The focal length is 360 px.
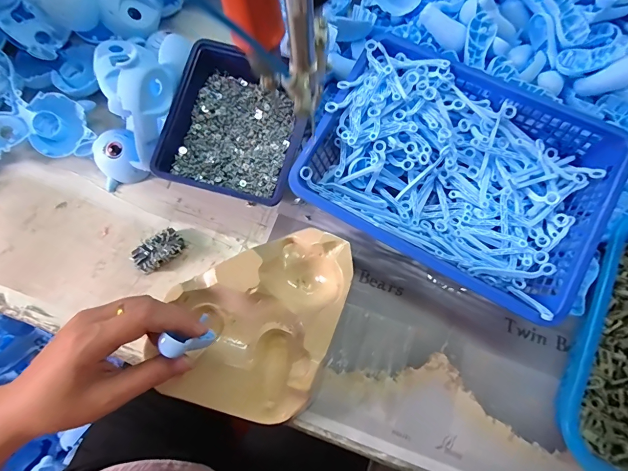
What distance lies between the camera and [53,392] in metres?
0.23

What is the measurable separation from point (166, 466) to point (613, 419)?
17.71 inches

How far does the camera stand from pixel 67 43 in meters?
0.45

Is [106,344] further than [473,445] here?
No

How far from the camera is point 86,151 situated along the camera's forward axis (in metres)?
0.42

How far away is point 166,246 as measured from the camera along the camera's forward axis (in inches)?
15.14

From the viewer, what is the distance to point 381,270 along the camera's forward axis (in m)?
0.40

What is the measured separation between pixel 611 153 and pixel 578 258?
12.1 cm

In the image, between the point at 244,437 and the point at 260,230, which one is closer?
the point at 260,230

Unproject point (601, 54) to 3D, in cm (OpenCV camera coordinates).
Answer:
(33.9, -21.3, 42.1)

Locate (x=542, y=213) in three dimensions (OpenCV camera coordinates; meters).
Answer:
(0.239, -0.023, 0.374)

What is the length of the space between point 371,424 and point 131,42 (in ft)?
1.74

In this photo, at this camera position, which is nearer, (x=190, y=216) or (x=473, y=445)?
(x=473, y=445)

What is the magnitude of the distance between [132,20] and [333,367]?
0.49m

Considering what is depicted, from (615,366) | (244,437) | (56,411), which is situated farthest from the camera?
(244,437)

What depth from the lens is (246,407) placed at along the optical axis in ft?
1.05

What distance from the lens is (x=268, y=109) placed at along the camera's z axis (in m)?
0.41

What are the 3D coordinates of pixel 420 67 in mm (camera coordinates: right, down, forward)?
(115, -182, 387)

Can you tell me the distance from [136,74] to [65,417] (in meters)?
0.30

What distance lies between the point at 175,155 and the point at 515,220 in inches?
14.76

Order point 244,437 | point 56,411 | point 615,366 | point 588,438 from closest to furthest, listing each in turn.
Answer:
point 56,411 < point 588,438 < point 615,366 < point 244,437

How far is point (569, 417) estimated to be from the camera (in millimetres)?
298

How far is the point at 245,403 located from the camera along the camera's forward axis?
0.32 metres
